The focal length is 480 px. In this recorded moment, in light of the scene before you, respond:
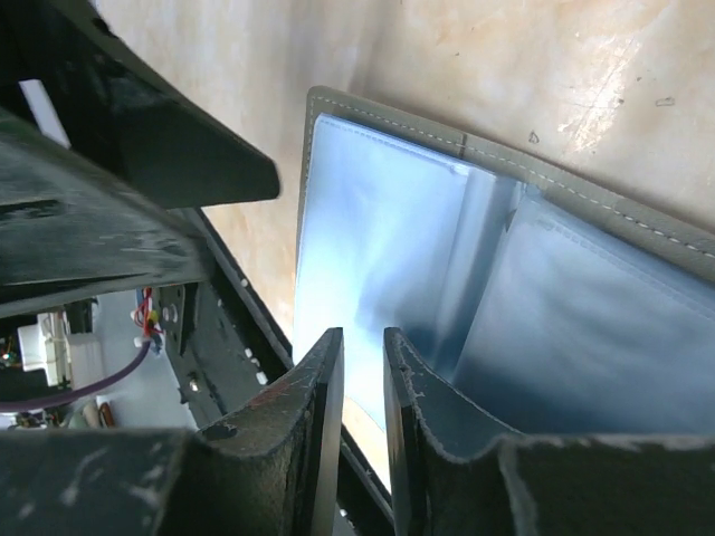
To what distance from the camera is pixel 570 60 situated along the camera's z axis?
10.1cm

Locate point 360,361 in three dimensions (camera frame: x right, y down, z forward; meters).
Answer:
(0.001, 0.031, 0.160)

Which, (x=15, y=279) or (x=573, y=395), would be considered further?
(x=15, y=279)

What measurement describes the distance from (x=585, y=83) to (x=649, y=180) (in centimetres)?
2.5

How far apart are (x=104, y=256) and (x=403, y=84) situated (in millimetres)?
96

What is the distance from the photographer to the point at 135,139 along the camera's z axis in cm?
17.2

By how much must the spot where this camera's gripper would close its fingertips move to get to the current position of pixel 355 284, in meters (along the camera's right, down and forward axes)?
(-0.003, -0.016, 0.005)

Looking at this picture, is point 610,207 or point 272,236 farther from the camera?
point 272,236

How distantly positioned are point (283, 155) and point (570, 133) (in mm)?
135

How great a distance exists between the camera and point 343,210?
0.496 ft

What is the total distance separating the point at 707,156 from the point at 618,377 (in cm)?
4.3

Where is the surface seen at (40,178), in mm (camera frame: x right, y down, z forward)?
(-73, -21, 114)

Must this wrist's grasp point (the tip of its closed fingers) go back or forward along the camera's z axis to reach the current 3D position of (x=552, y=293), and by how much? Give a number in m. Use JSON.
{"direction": "back", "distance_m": 0.052}

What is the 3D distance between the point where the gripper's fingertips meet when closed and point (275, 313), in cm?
10.0

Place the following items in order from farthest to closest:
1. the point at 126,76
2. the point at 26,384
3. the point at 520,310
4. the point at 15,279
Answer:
1. the point at 26,384
2. the point at 126,76
3. the point at 15,279
4. the point at 520,310

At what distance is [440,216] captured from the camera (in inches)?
4.83

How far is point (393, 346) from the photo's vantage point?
123mm

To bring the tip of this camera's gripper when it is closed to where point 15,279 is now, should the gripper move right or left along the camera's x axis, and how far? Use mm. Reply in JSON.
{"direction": "left", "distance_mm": 92}

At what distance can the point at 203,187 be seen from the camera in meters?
0.176

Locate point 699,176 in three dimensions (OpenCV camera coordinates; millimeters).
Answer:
(62, -16, 84)

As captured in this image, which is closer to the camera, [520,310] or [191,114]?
[520,310]

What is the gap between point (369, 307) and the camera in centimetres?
15.1

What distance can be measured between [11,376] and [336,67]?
4.731 ft

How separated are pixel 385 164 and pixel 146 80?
0.089 metres

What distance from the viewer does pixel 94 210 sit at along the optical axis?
0.117 meters

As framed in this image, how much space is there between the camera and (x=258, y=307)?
27.0 centimetres

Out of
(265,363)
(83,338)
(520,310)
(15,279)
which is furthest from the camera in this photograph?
(83,338)
